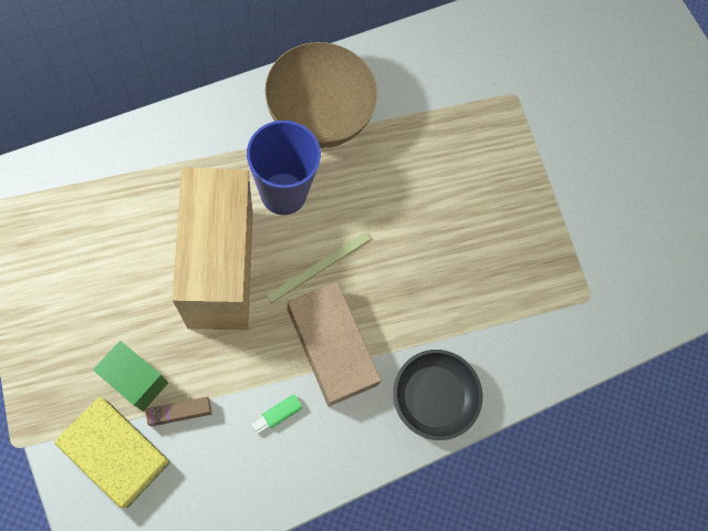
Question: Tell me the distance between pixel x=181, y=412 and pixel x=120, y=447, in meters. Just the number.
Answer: 0.070

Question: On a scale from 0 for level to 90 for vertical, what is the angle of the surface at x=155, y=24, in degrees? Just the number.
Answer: 90

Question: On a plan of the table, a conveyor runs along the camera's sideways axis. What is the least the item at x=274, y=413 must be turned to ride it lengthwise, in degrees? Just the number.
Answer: 33

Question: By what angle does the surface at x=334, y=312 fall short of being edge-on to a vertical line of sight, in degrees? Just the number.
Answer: 90

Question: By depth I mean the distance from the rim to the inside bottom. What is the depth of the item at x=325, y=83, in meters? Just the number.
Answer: 0.065

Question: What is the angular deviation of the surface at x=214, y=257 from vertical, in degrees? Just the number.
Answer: 90

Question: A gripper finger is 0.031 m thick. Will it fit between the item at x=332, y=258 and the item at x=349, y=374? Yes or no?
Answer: No

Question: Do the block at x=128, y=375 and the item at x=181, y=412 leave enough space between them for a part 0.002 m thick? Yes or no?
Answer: Yes

